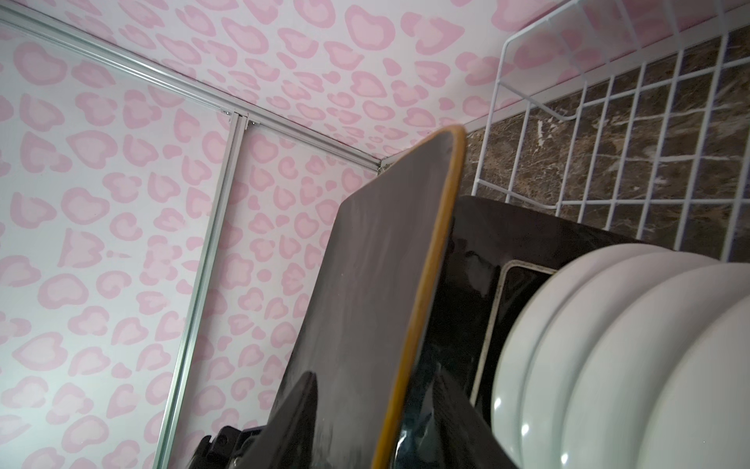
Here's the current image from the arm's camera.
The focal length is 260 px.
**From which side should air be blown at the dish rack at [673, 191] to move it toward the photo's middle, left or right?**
right

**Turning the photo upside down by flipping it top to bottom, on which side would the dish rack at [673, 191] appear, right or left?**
right

